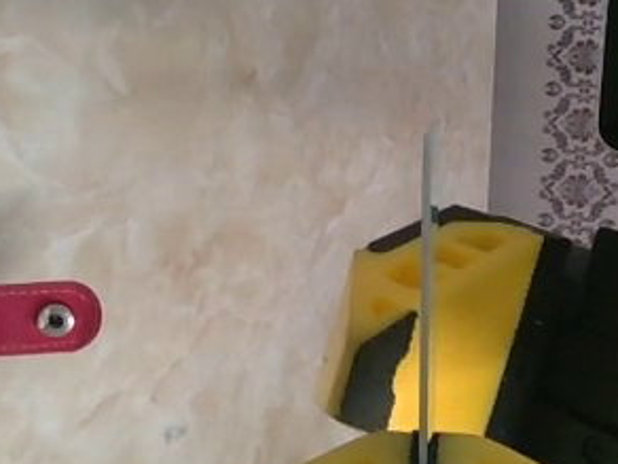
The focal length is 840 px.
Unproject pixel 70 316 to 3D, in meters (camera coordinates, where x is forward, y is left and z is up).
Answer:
(0.247, 0.066, -0.023)

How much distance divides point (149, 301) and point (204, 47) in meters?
0.104

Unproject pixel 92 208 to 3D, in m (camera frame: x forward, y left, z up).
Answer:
(0.298, 0.074, 0.008)

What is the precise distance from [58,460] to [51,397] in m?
0.023

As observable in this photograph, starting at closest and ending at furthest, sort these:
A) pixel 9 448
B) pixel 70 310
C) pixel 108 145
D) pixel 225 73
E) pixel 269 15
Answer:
1. pixel 70 310
2. pixel 9 448
3. pixel 108 145
4. pixel 225 73
5. pixel 269 15

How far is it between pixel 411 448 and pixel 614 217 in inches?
26.71

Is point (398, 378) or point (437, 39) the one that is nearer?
point (398, 378)

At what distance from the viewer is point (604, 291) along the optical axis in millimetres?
188

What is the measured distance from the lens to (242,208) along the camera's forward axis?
1.251 ft

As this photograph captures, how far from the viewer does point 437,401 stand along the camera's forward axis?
0.163m

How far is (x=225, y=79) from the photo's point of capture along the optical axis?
35.7 centimetres

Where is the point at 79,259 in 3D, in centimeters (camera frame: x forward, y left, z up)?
(29.7, 7.7, -0.9)

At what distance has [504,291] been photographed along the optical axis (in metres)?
0.171

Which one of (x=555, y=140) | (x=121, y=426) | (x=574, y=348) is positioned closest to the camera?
(x=574, y=348)

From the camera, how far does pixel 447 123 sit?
610 mm

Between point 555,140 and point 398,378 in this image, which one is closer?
point 398,378

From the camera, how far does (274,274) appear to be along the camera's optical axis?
1.356ft

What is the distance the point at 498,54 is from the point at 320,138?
0.356 metres

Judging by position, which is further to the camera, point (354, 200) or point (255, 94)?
point (354, 200)

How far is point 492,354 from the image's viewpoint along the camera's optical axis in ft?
0.571

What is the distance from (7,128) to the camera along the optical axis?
0.862 ft

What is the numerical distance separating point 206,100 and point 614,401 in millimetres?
218

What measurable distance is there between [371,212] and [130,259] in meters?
0.215
